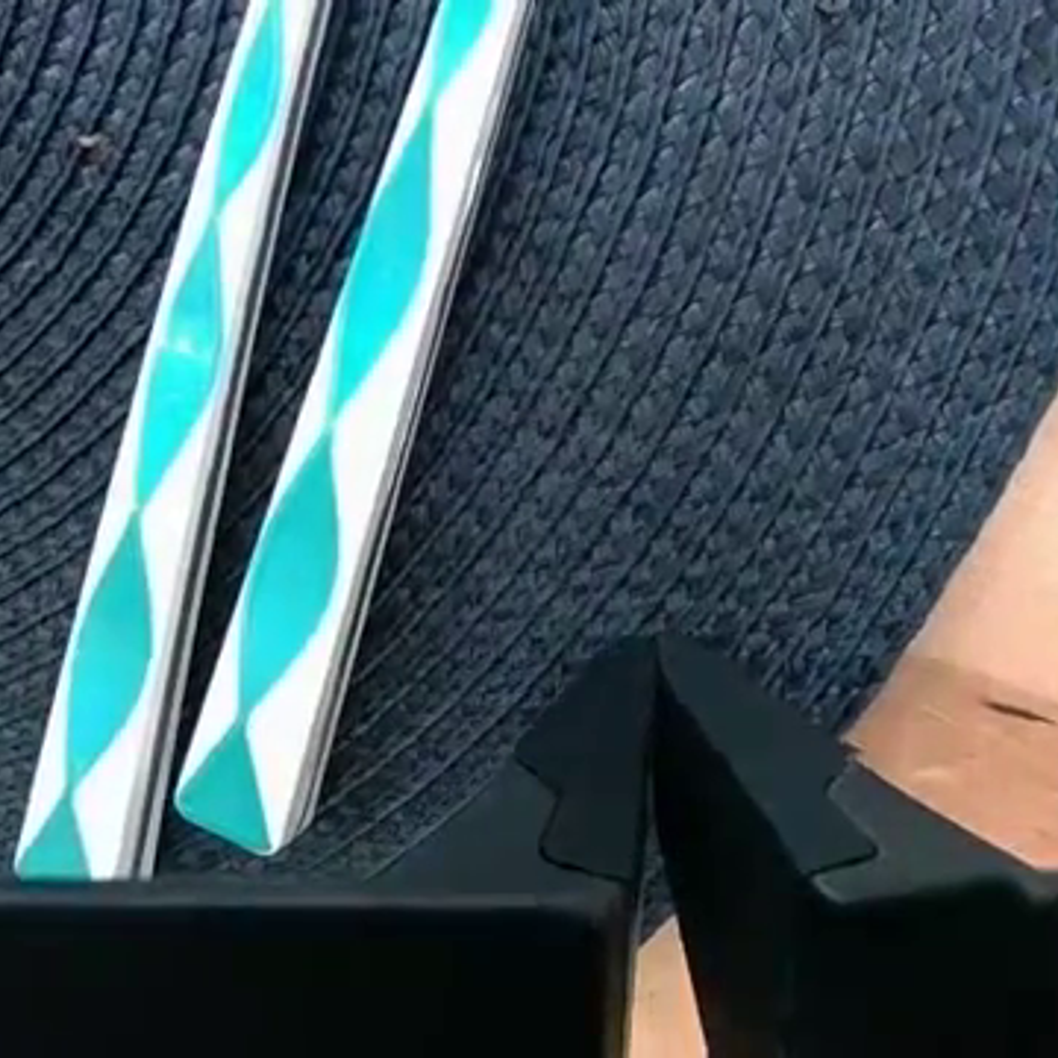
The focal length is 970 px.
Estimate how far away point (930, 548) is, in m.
0.106
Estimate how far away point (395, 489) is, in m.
0.114
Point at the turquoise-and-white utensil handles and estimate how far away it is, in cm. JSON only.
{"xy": [280, 504], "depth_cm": 11.3}
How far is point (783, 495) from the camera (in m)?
0.107
